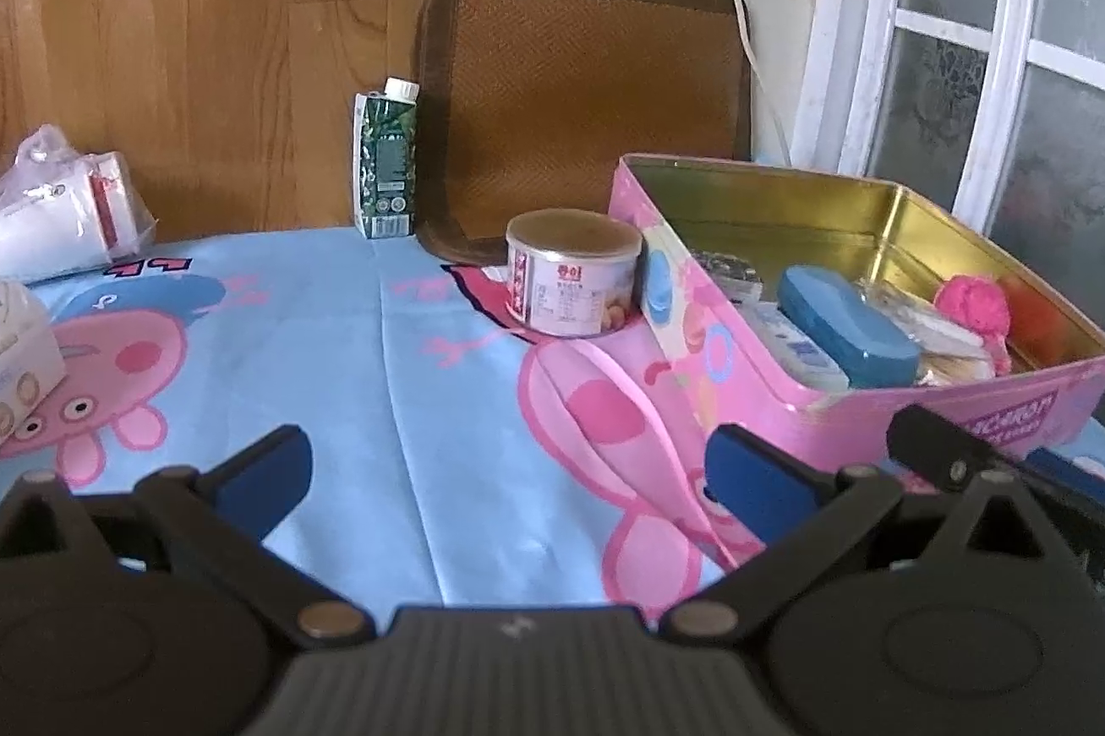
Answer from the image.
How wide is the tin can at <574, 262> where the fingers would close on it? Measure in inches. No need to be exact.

That'd be about 3 inches.

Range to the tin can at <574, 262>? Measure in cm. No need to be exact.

It's about 36 centimeters away.

